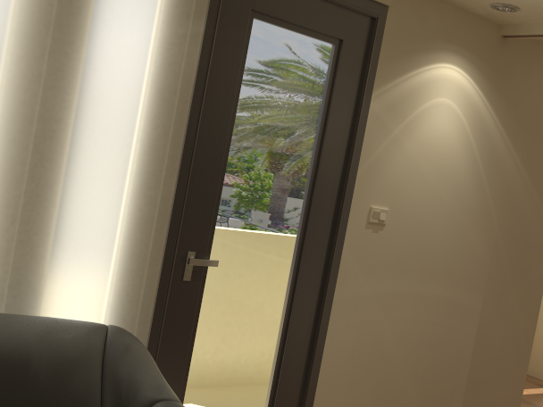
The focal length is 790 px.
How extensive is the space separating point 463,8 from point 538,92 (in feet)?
2.87

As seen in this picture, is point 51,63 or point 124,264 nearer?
point 51,63

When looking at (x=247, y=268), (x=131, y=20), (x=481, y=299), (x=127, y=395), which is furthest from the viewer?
(x=481, y=299)

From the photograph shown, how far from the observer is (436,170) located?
430cm

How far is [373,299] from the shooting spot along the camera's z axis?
417cm

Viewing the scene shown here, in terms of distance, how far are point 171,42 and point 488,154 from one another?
2.15 metres

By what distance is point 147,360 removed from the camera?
3055 mm

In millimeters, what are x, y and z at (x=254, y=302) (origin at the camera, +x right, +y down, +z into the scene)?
(-81, 470, 3779)

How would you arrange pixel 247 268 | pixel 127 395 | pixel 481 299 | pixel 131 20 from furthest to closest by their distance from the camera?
pixel 481 299
pixel 247 268
pixel 131 20
pixel 127 395

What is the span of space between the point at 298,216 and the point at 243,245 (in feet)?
1.11

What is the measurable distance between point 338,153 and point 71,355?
1.70m

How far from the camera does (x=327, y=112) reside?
3844 millimetres

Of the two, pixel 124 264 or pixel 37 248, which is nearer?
pixel 37 248

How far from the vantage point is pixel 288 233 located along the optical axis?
12.6 ft

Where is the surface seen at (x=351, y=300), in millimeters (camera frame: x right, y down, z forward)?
(413, 501, 4074)

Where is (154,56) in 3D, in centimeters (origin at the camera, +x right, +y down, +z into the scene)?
(-47, -59, 321)

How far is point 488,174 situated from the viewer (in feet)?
15.0

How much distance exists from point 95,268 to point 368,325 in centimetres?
160

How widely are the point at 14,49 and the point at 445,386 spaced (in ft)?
10.1

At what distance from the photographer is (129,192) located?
3.23 metres

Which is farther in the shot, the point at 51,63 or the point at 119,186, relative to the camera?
the point at 119,186

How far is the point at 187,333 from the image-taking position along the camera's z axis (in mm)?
3545

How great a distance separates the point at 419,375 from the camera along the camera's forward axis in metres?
4.48
